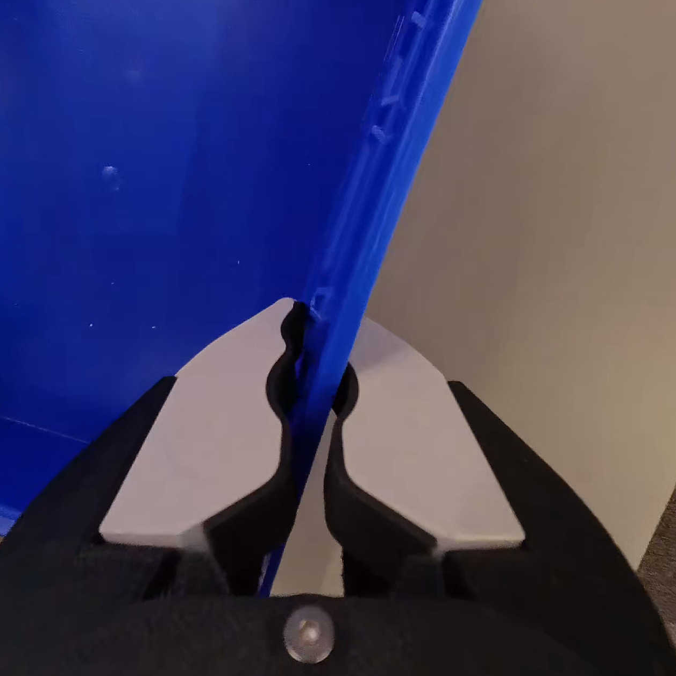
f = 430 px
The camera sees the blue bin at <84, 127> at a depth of 0.166 m.
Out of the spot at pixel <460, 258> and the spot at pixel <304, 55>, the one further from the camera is the spot at pixel <460, 258>.
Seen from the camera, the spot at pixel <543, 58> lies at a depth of 0.170 m.
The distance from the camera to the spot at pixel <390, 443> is 0.081 m.
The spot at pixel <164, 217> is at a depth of 0.177 m.
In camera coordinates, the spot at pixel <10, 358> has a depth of 0.191 m.
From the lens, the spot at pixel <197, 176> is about 0.172 m away.
